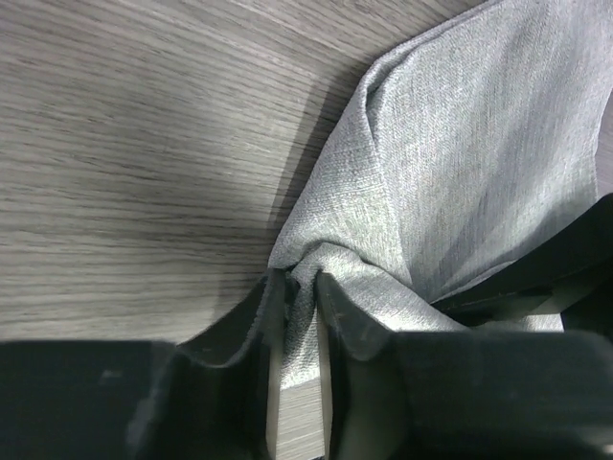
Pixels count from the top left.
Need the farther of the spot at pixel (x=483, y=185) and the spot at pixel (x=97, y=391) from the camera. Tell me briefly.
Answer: That's the spot at pixel (x=483, y=185).
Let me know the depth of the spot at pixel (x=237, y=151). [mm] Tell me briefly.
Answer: Depth: 120 mm.
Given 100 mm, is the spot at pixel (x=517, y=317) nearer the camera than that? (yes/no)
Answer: No
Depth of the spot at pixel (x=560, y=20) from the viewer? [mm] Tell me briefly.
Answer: Depth: 167 mm.
